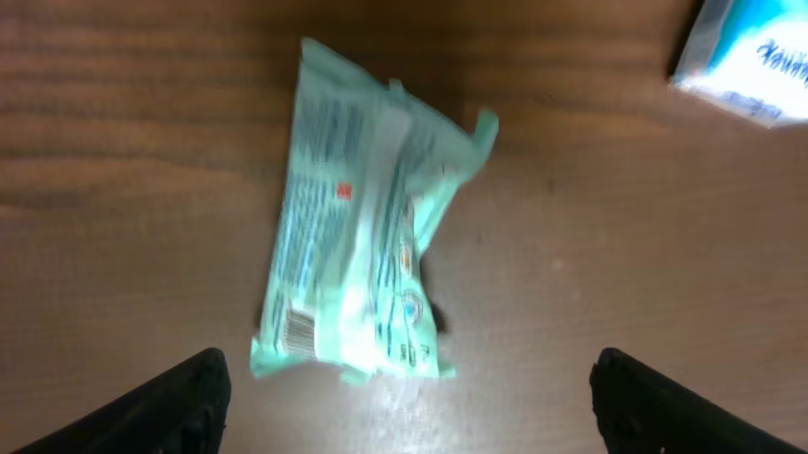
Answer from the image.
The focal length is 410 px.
side shift to align with the green packet near [383, 158]	0.7 cm left
the teal tissue pack near [741, 68] offset from gripper (L/R)	11.9 cm right
the green packet near [383, 158] vertical alignment error from the gripper axis, hand camera	3.2 cm up
the green packet near [383, 158] depth	14.0 cm
